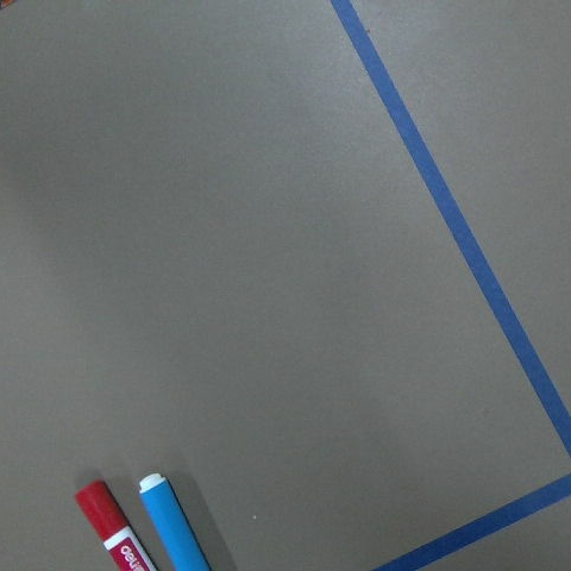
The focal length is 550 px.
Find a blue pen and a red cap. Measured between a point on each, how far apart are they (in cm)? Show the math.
Blue pen: pixel (158, 496), depth ≈ 29.9 cm
Red cap: pixel (96, 502), depth ≈ 30.4 cm
Offset across the image ≈ 3.6 cm
Depth offset = 30.4 - 29.9 = 0.5 cm
Straight-line distance = √(offset across the image² + depth offset²) = √(3.6² + 0.5²) = 3.6 cm
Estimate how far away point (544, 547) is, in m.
0.288
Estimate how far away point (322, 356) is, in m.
0.307
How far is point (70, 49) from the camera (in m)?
0.335
